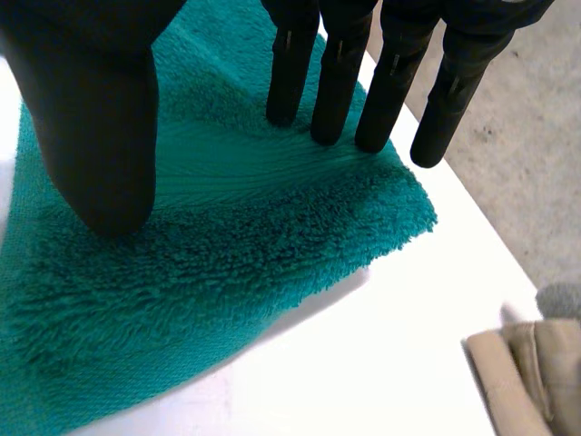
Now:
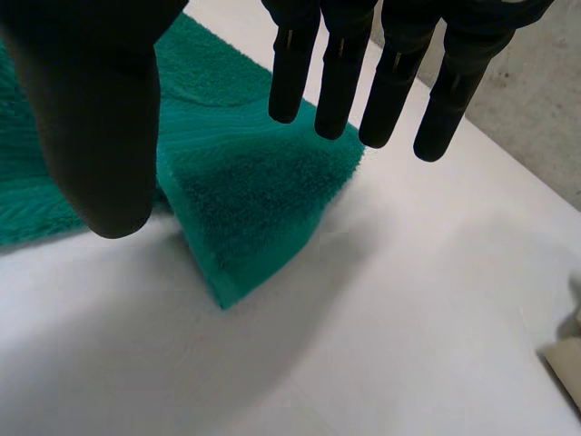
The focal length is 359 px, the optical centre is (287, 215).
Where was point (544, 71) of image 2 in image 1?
[521, 136]
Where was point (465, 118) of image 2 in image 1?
[445, 161]
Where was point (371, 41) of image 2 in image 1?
hidden
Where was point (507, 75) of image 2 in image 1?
[490, 132]
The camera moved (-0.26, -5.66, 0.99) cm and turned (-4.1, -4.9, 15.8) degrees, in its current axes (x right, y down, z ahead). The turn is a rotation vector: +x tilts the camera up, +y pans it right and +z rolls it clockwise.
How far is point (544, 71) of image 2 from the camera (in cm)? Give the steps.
In image 1: (521, 136)
Lens distortion: small
With the camera's turn undone = (521, 136) rotated by (4.1, 4.9, -15.8) degrees = (536, 32)
Disparity in y = 32 − 71 = -39 px
Pixels from centre = 32 − 215 = -183 px
Depth = (focal length × move down − pixels from centre × move ahead) ÷ disparity = (359 × (-5.66) − (-183) × 0.99) ÷ (-39) = (-2031.94 − (-181.17)) ÷ (-39) = -1850.77 ÷ (-39) = 47.5 cm
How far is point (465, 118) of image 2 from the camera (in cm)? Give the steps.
In image 1: (445, 161)
Lens distortion: small
With the camera's turn undone = (445, 161) rotated by (4.1, 4.9, -15.8) degrees = (460, 84)
Disparity in y = 84 − 118 = -34 px
Pixels from centre = 84 − 215 = -131 px
Depth = (focal length × move down − pixels from centre × move ahead) ÷ disparity = (359 × (-5.66) − (-131) × 0.99) ÷ (-34) = (-2031.94 − (-129.69)) ÷ (-34) = -1902.25 ÷ (-34) = 55.9 cm
